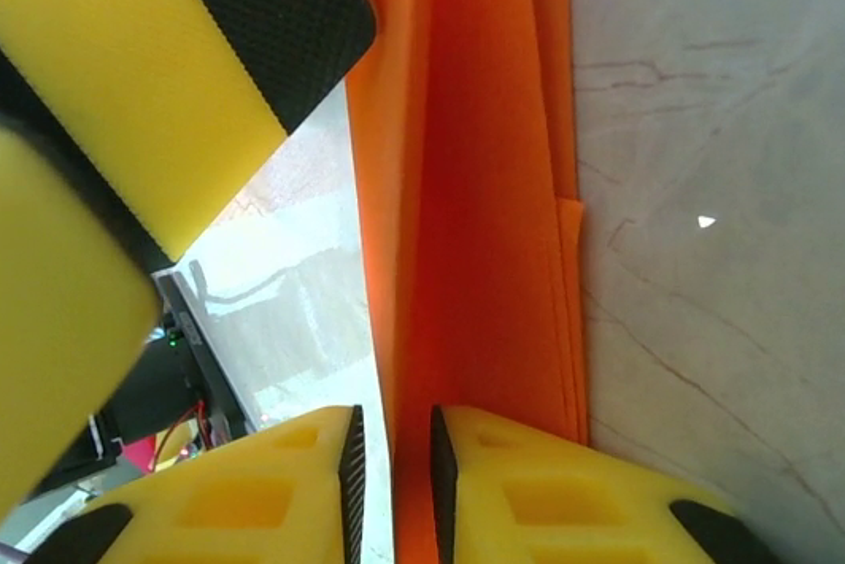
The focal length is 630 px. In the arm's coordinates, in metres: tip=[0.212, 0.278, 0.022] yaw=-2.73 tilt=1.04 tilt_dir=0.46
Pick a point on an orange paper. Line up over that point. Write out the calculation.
Orange paper: at (475, 56)
Going straight down, the gripper lands at: (406, 432)
Error right in the image ≈ -0.002 m
Error up in the image ≈ 0.055 m
Image right, in the arm's axes = (cos(yaw), sin(yaw)) = (cos(-2.73), sin(-2.73)) = (-0.916, -0.400)
Image up, in the arm's axes = (-sin(yaw), cos(yaw)) = (0.400, -0.916)
Move = error right × image right + error up × image up = -0.002 × (-0.916, -0.400) + 0.055 × (0.400, -0.916) = (0.024, -0.050) m
Target = tip + move = (0.212, 0.278) + (0.024, -0.050) = (0.236, 0.228) m
Distance to move = √(0.024² + (-0.050)²) = 0.055 m
Lined up already (within 0.02 m)? 0.055 ≥ 0.02, so no
